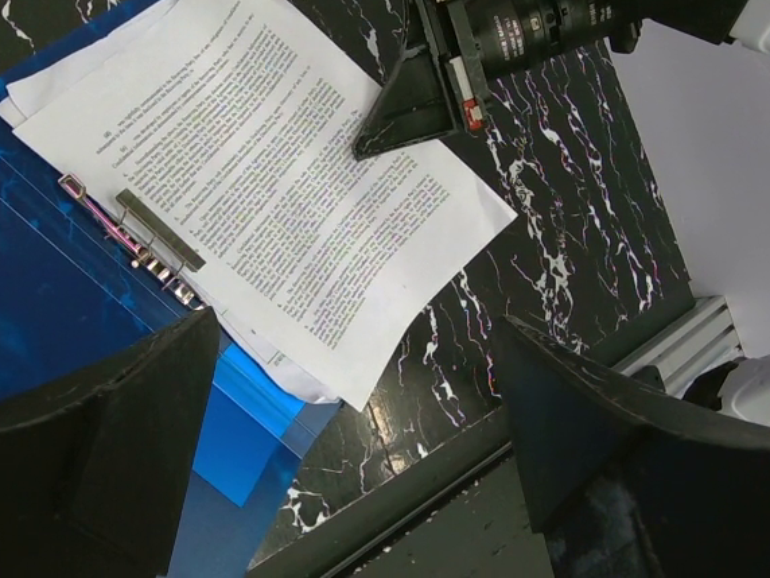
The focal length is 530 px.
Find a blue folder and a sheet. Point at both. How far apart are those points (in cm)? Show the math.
Blue folder: at (37, 298), depth ~ 31.2 cm
Sheet: at (327, 248), depth ~ 41.4 cm
Gap in the image plane ~ 17.0 cm
Depth gap = 41.4 - 31.2 = 10.2 cm
Straight-line distance = sqrt(gap in the image plane**2 + depth gap**2) = sqrt(17.0**2 + 10.2**2) = 19.8 cm
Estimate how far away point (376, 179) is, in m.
0.453
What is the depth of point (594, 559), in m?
0.086
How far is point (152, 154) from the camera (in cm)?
35.9
